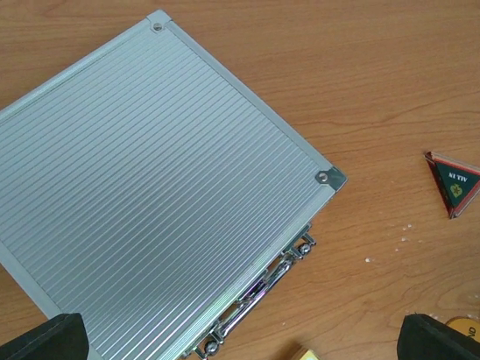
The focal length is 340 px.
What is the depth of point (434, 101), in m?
0.362
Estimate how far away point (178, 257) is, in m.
0.216
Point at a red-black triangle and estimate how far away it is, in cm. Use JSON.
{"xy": [456, 181], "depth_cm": 33.1}
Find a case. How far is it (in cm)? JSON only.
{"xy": [138, 201], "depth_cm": 22.3}
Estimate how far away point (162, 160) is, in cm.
23.3
